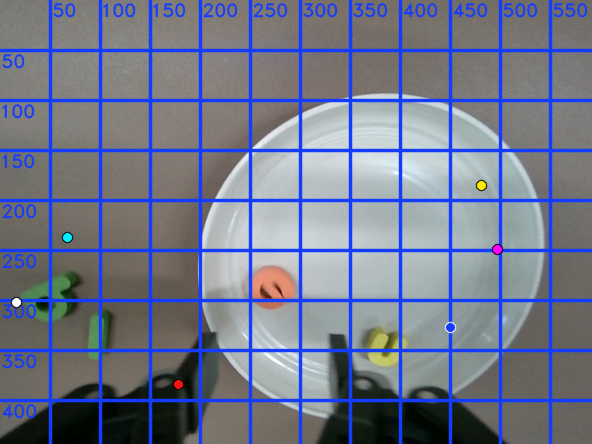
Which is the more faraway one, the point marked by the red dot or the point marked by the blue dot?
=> point marked by the blue dot
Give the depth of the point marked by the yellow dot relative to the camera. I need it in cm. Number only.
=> 20.8
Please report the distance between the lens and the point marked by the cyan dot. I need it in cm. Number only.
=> 21.4
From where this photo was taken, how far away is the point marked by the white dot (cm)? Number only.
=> 22.2
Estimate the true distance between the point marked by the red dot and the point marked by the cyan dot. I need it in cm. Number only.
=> 14.7
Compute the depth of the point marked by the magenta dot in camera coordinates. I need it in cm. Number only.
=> 21.8
